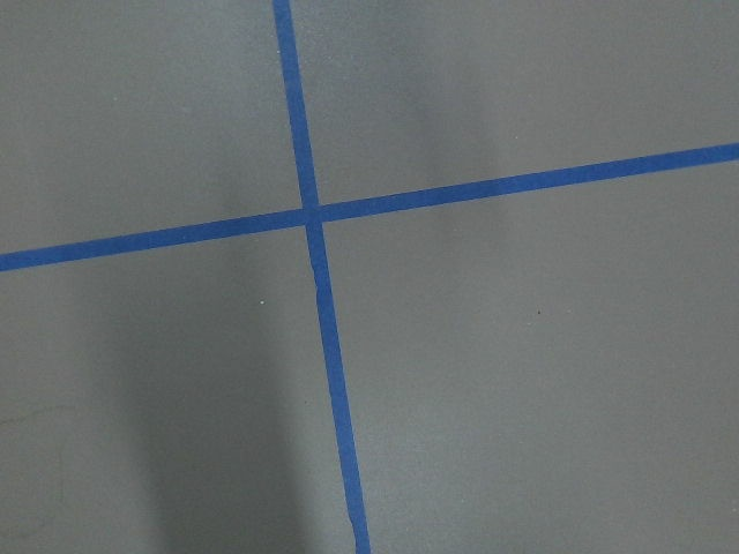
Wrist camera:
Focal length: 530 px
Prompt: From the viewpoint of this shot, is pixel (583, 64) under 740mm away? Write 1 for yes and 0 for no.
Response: 1

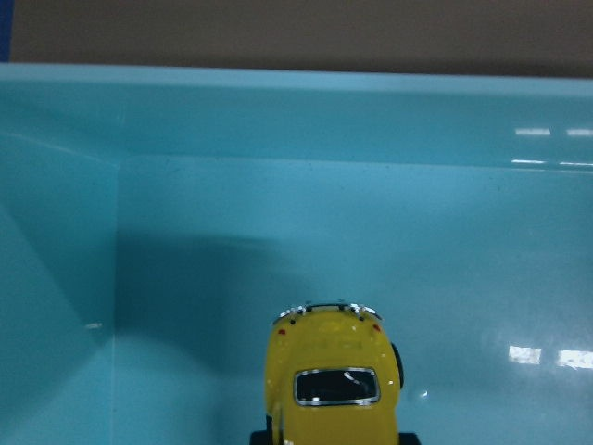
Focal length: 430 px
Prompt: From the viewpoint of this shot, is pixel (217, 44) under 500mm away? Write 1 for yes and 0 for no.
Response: 1

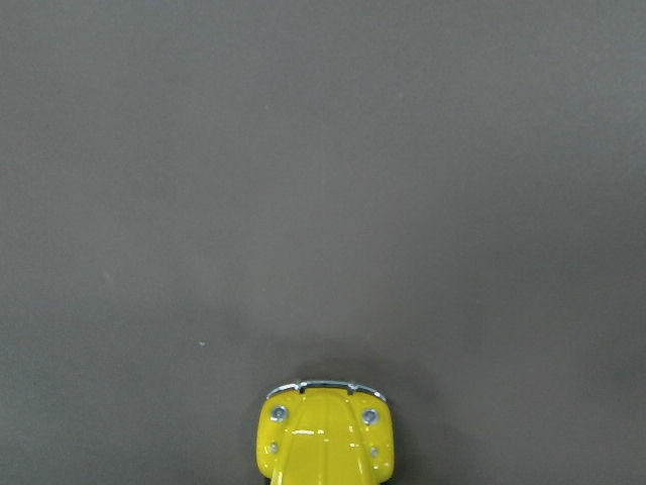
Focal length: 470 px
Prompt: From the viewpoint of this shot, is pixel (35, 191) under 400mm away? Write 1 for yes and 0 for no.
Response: 1

